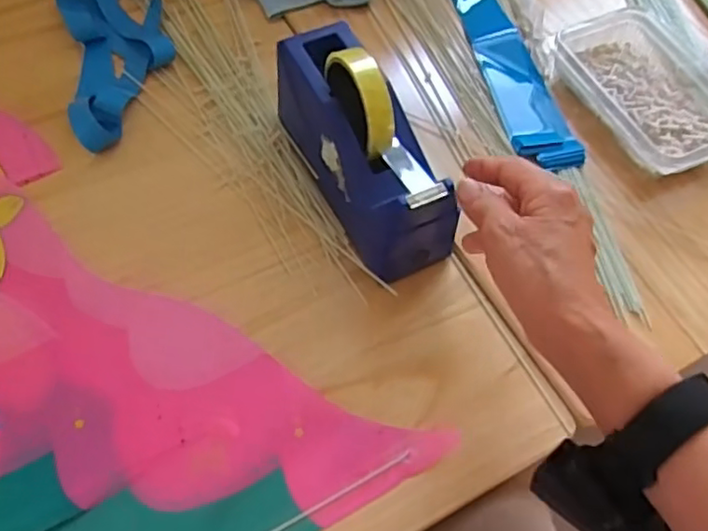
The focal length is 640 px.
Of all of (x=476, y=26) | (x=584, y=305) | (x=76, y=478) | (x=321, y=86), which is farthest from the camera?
(x=476, y=26)

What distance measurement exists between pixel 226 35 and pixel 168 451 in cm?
41.3

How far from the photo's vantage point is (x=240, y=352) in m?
0.49

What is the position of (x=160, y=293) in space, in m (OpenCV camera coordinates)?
(-0.152, 0.022, 0.502)

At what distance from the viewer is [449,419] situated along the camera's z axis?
470mm

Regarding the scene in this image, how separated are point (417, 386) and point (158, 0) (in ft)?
1.57

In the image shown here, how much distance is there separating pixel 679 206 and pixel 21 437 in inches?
22.23

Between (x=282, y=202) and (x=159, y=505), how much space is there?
0.841ft

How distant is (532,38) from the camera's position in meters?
0.64

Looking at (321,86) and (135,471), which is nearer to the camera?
(135,471)

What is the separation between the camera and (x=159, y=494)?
0.43 meters

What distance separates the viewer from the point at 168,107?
1.980 feet

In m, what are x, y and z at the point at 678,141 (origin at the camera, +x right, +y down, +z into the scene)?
(0.290, -0.111, 0.574)

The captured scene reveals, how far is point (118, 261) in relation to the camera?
516mm

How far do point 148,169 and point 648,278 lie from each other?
1.442 feet

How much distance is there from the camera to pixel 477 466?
1.488 feet

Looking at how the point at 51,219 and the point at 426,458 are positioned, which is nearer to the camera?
the point at 426,458

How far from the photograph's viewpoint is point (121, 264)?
51.6 centimetres

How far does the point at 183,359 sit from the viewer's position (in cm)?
47.8

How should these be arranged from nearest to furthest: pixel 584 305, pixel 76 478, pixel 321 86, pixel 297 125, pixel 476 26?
1. pixel 584 305
2. pixel 76 478
3. pixel 321 86
4. pixel 297 125
5. pixel 476 26

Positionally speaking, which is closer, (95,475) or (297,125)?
(95,475)

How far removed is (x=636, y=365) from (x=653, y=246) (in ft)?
0.90

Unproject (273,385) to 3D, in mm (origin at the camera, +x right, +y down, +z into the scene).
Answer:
(-59, 89, 473)
